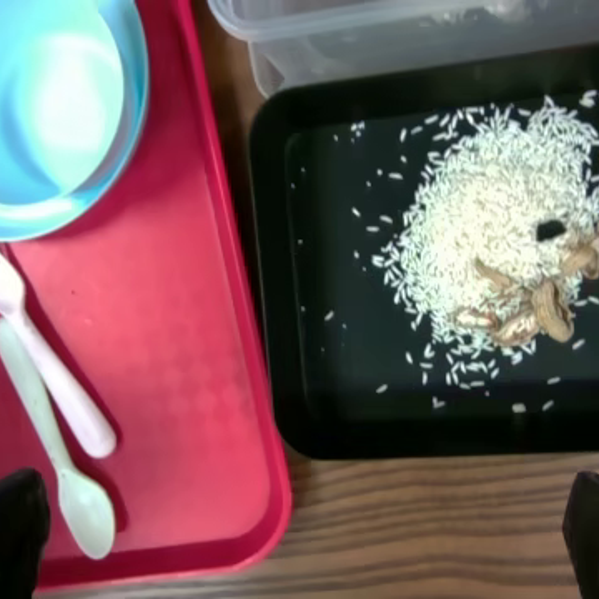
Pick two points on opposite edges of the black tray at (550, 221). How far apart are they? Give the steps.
Real span: about 19.1 cm
Edge pixels: (545, 51), (557, 449)
Span in pixels = sqrt((557 - 545)^2 + (449 - 51)^2) = 398 px
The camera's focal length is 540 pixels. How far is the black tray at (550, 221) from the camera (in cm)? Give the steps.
Distance from the camera = focal length * real span / span in pixels = 540 * 19.1 / 398 = 25.9 cm
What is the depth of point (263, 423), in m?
0.311
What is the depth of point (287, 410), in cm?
29.2
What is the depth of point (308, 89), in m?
0.264
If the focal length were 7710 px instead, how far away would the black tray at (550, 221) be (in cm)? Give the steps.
Distance from the camera = focal length * real span / span in pixels = 7710 * 19.1 / 398 = 370.0 cm
